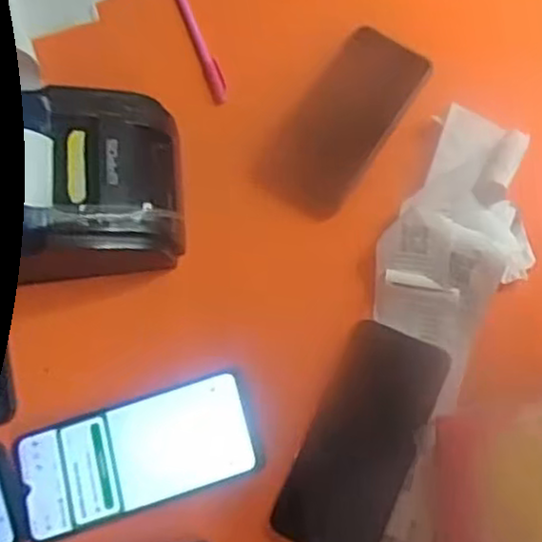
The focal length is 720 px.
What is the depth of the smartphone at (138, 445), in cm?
50.2
